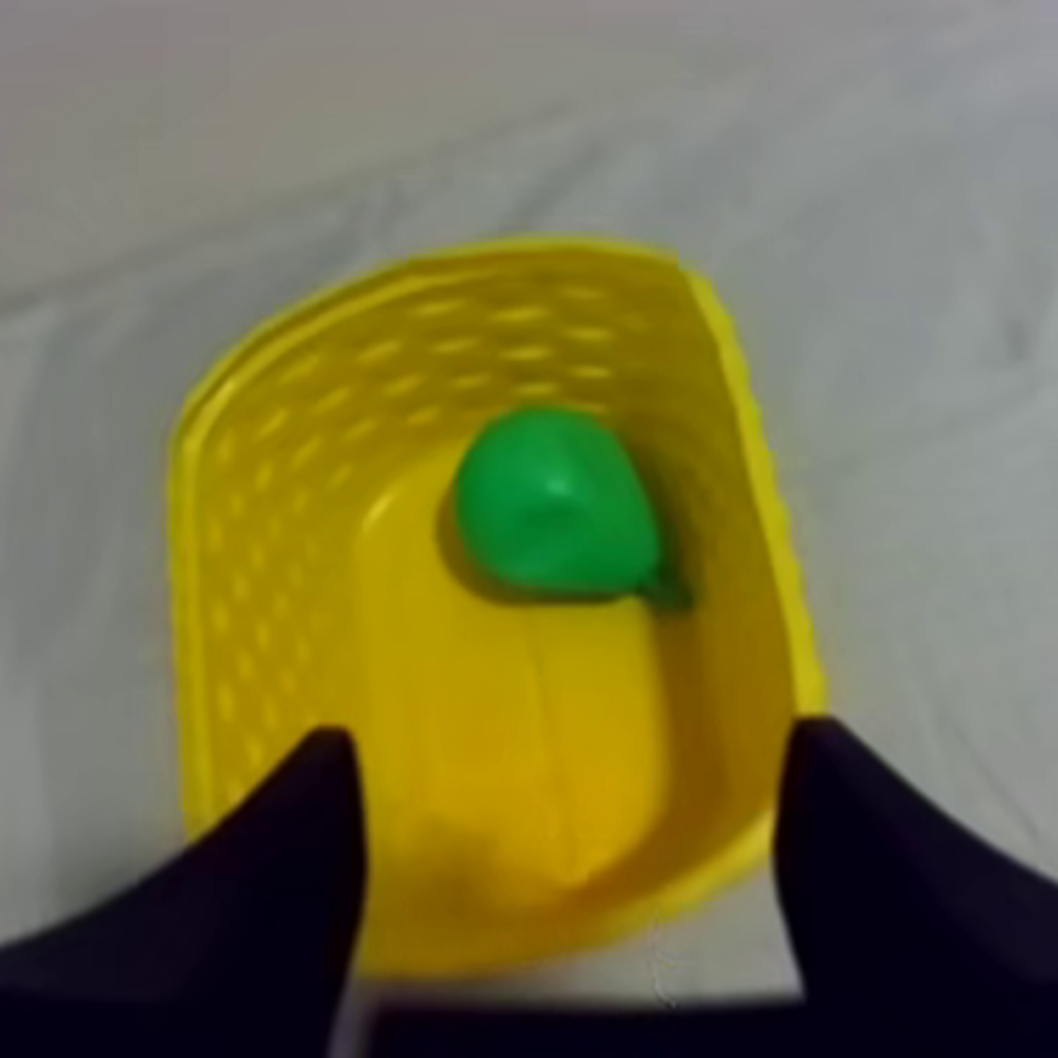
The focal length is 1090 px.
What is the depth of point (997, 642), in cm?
39.2
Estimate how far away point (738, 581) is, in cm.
34.7
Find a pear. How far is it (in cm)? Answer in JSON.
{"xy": [555, 502], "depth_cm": 39.8}
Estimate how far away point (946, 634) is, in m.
0.399
